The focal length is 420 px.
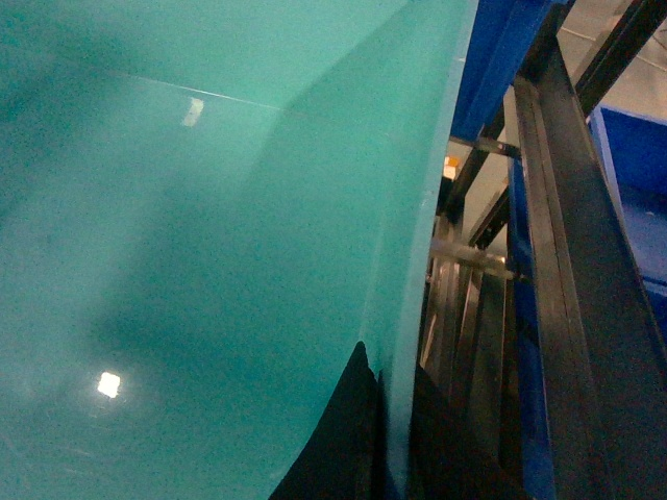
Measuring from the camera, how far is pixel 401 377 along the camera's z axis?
77 millimetres

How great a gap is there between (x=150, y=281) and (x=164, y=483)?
0.081 meters

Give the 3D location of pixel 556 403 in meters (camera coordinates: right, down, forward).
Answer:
(0.156, 0.108, 0.307)

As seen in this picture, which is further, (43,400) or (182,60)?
(182,60)

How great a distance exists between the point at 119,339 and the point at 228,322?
0.044m

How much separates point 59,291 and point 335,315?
0.118 m

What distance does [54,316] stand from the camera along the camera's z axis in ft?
0.566

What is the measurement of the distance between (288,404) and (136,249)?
99mm

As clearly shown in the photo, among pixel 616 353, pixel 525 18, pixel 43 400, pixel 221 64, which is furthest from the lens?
pixel 525 18

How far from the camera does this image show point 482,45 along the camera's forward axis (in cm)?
44.2

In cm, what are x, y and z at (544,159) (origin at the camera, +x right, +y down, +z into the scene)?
(25.9, -12.5, 53.8)

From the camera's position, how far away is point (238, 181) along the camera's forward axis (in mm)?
203

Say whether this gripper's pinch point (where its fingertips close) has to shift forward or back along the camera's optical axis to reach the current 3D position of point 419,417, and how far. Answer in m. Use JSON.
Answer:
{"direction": "back", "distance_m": 0.028}

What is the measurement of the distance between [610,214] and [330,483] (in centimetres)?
40.6

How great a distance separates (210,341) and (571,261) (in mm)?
354

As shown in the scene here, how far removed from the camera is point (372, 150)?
0.204 meters

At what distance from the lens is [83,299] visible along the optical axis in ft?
0.582

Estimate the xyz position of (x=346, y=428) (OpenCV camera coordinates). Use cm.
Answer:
(0.1, 2.9, 7.1)

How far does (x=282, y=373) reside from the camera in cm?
16.6

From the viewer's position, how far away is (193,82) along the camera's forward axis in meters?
0.219

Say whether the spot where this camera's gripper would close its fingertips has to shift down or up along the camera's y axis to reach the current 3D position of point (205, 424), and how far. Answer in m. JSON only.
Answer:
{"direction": "down", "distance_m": 0.040}

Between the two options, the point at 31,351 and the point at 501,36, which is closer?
the point at 31,351

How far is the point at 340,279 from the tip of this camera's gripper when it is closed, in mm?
84

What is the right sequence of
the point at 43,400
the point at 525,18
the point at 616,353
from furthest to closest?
the point at 525,18 > the point at 616,353 > the point at 43,400

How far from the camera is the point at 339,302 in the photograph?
179 mm

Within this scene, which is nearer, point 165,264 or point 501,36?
point 165,264

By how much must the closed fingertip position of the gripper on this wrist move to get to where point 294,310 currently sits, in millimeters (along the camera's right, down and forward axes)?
(-29, 0, 77)
